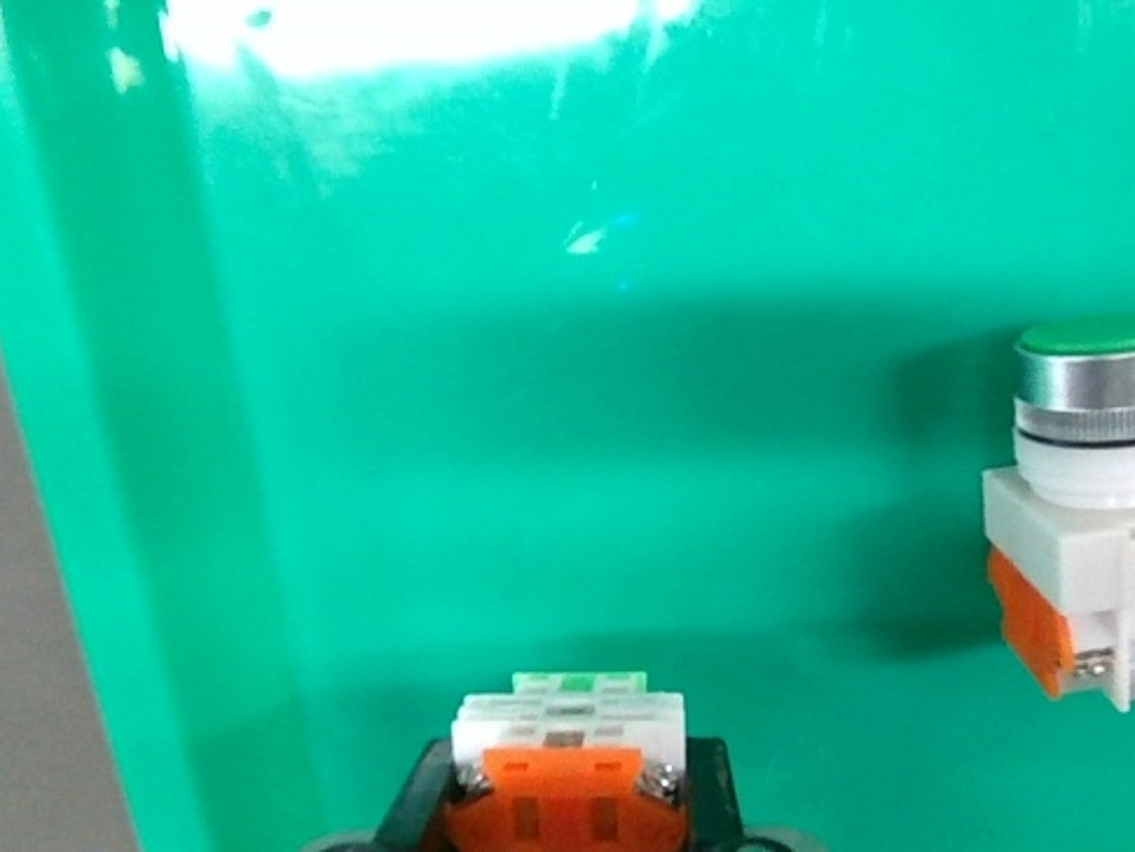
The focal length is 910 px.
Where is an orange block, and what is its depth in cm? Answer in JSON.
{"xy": [562, 811], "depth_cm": 13.8}
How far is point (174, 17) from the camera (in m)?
0.151
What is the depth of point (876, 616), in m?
0.187
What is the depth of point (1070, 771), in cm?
19.8
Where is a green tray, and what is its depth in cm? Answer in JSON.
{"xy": [494, 296], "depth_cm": 16.7}
